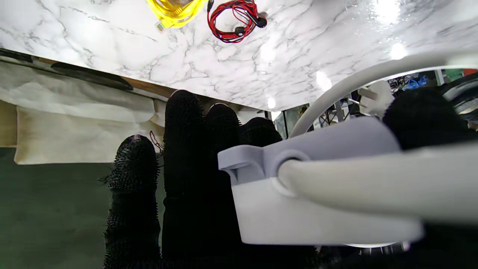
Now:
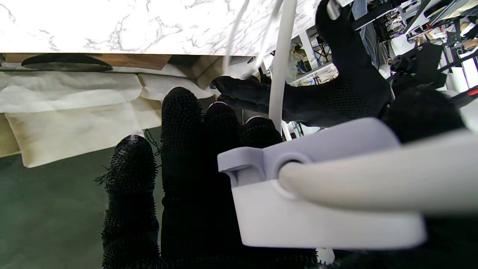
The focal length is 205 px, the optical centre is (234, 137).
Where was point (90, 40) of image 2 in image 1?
[125, 66]
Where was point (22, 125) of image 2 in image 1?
[29, 121]
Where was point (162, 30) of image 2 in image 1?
[191, 73]
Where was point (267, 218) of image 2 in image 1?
moved
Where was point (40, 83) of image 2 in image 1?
[61, 86]
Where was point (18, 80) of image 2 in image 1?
[41, 79]
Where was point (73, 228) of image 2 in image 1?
[37, 240]
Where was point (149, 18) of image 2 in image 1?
[184, 62]
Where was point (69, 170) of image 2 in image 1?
[56, 176]
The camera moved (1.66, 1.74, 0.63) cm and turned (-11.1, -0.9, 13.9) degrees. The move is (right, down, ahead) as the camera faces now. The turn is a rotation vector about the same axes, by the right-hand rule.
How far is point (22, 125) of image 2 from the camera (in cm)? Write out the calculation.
Same point in image 1: (29, 121)
Lens distortion: small
Without the rotation = (29, 121) rotated by (11.1, 0.9, -13.9) degrees = (31, 131)
Disparity in x = 31 - 22 = 9 px, too small to triangulate
Depth by eye ≈ 50.8 cm
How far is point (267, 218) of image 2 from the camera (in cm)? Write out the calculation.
Same point in image 1: it moved, so can't triangulate
Depth by eye ≈ 6.4 cm
